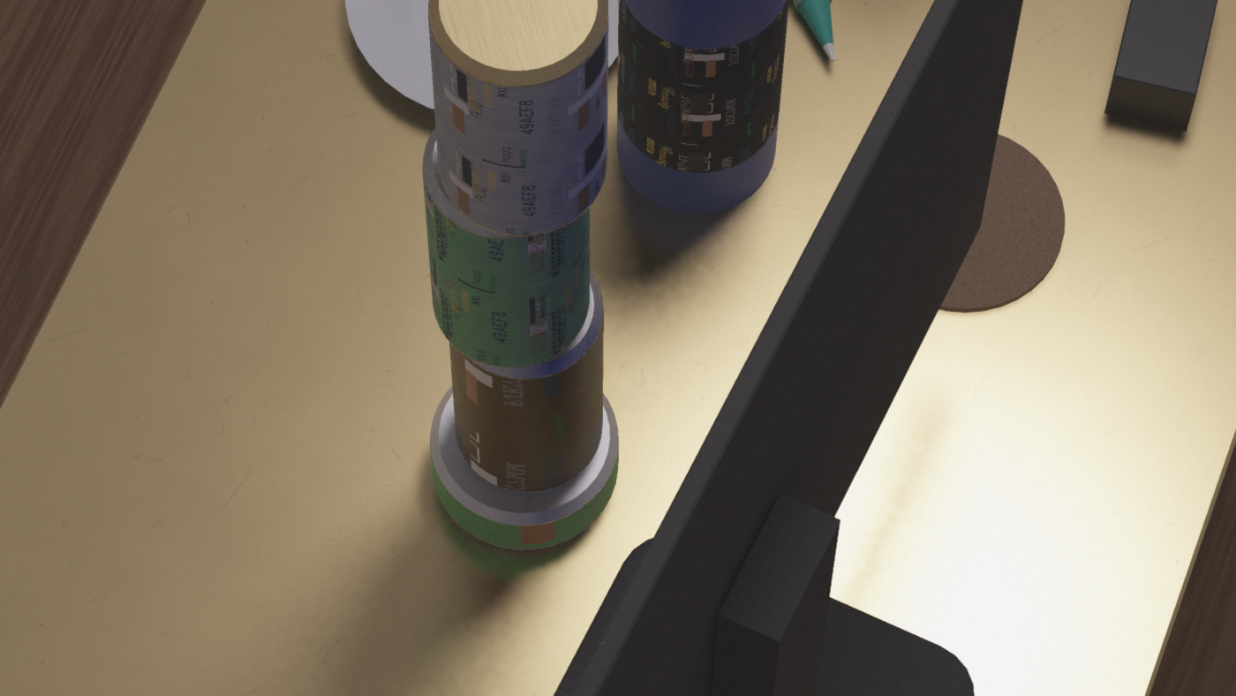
The difference in camera distance, the point at <437, 429> minus the point at <549, 178>, is 27cm.
The can at <520, 109> appears at a camera distance of 142cm.
The point at <1227, 568> has a depth from the camera of 255cm.
The depth of the point at <1140, 28> is 184cm.
From where the picture was taken, the point at <736, 157> is about 180cm away.
From where the picture was taken, the point at <1054, 358> is about 180cm away.
Between the point at <181, 437> and the can at <520, 109>, the distance is 42cm.
